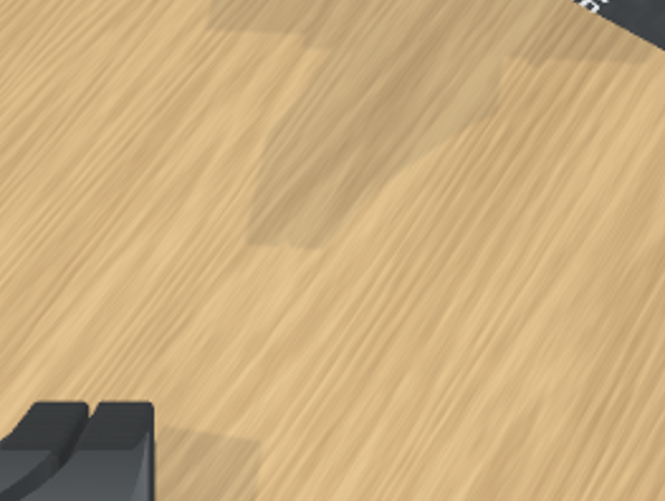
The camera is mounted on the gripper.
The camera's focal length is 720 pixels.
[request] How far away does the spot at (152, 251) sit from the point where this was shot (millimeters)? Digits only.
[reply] 160
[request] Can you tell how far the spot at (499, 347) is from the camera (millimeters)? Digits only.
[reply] 160
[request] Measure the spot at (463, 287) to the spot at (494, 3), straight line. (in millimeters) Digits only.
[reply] 71
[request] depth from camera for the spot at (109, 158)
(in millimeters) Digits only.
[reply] 163
